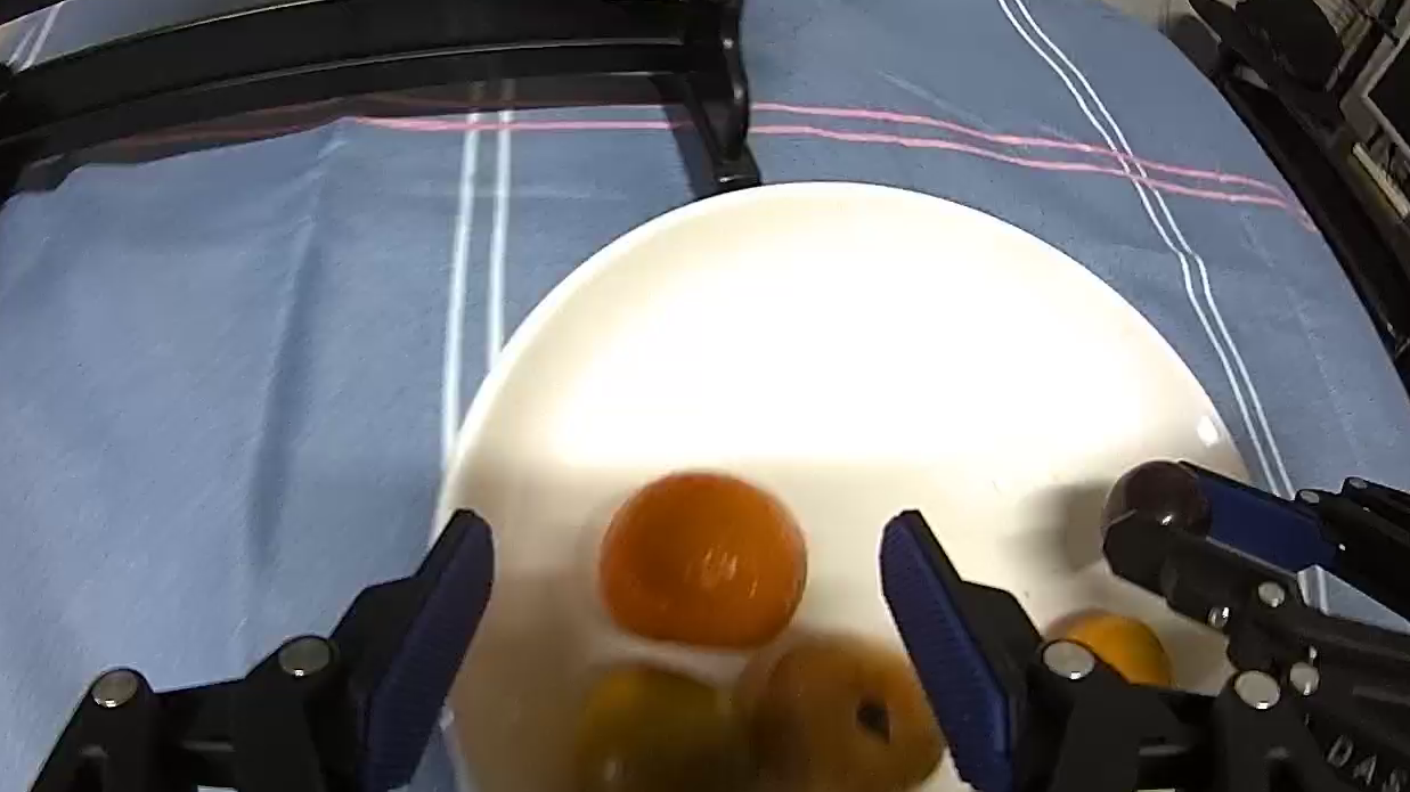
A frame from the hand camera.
What gripper opening do I need for the round orange at (x=699, y=557)?
=> 1.7 inches
Distance, the round orange at (x=699, y=557) to the oval white ceramic plate at (x=870, y=351)?
=> 4.2 inches
I'm trying to figure out if the round orange at (x=699, y=557) or the oval white ceramic plate at (x=870, y=351) is closer to the camera. Which?
=> the round orange
